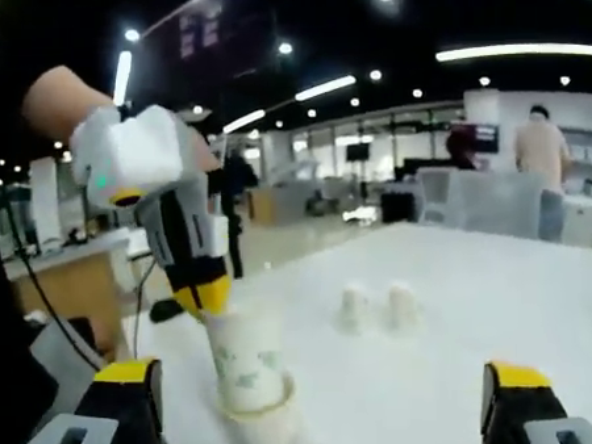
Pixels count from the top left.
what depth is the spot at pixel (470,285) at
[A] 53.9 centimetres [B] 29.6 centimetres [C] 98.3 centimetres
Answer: A
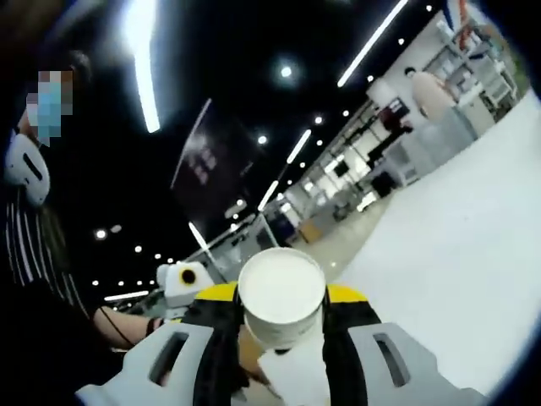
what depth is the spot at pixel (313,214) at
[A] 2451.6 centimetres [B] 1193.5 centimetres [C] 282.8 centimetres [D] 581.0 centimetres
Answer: D
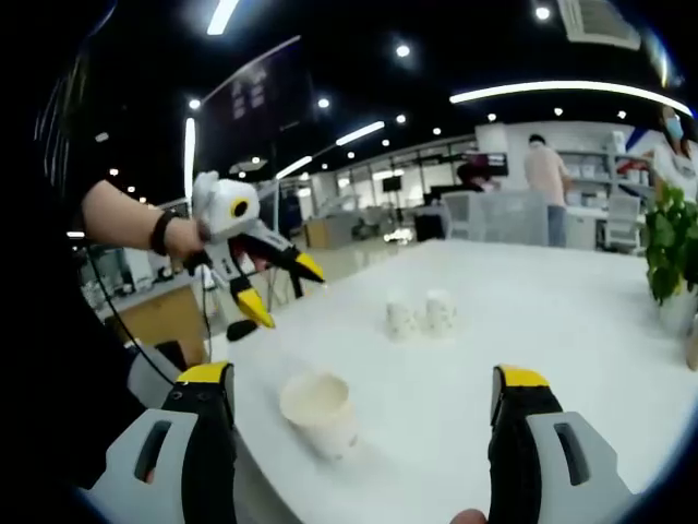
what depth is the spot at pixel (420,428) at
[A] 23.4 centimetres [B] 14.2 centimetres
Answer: A
